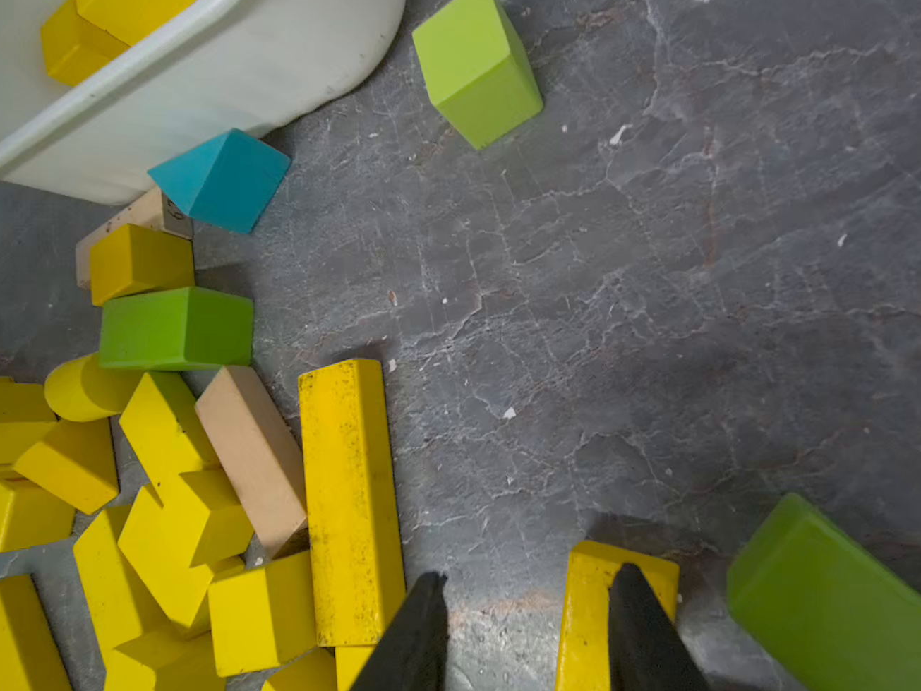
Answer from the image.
**Suppose the image is cut down the middle and the two halves trade places. Would the small yellow block at x=27, y=677 then sit in the left-hand half?**
no

**Would a rightward sideways sweep of the gripper, in the camera's view, be the direction that could clip the small yellow cube at x=262, y=622?**
no

**Stretching a string straight from the camera to each, which of the small yellow block at x=27, y=677 or the small yellow cube at x=262, y=622 needs less string?**
the small yellow cube

**To reach the small yellow cube at x=262, y=622 starting at the yellow cylinder at x=89, y=392, which would be the wrong way to move in the image, left or right?**
left

**To centre the yellow cylinder at x=89, y=392 in a zoomed-in view, which direction should the view window pan, right or left?**
left

**When a scanner sweeps this picture from top to bottom, does it reach the yellow cylinder at x=89, y=392 later than the small yellow cube at x=262, y=622?**
no

